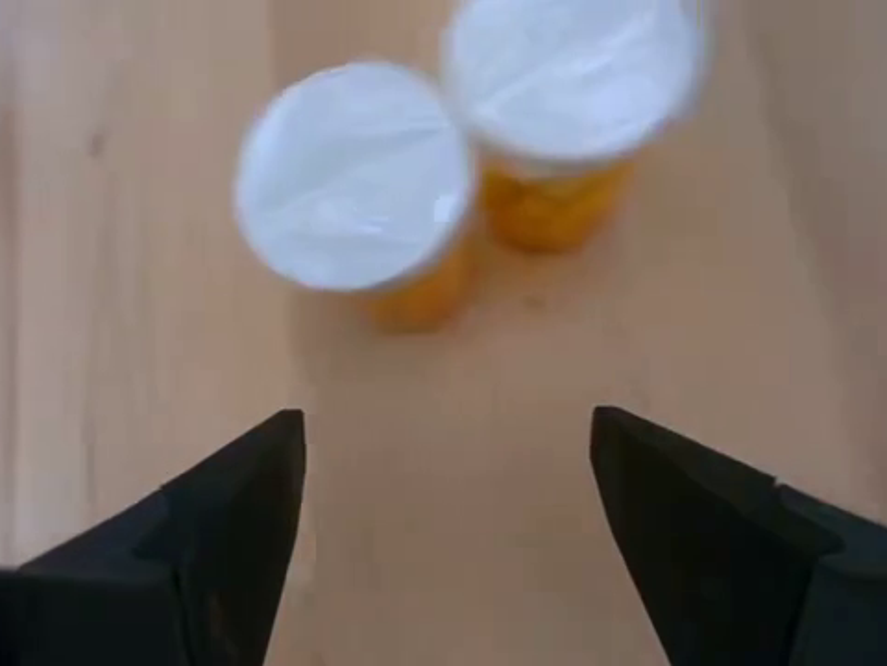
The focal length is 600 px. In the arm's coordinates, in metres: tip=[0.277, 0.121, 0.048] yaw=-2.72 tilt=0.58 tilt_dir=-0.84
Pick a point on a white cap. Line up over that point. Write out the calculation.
White cap: pixel (357, 163)
Where the gripper would land: (479, 440)
Offset right in the picture ≈ -0.015 m
Offset up in the picture ≈ 0.047 m
Picture right, in the arm's axes = (cos(yaw), sin(yaw)) = (cos(-2.72), sin(-2.72)) = (-0.912, -0.409)
Picture up, in the arm's axes = (-sin(yaw), cos(yaw)) = (0.409, -0.912)
Move = offset right × picture right + offset up × picture up = -0.015 × (-0.912, -0.409) + 0.047 × (0.409, -0.912) = (0.033, -0.037) m
New position = tip + move = (0.277, 0.121) + (0.033, -0.037) = (0.310, 0.084) m
Distance to move = √(0.033² + (-0.037)²) = 0.050 m
Lined up before moving (within 0.02 m)? 0.050 ≥ 0.02, so no
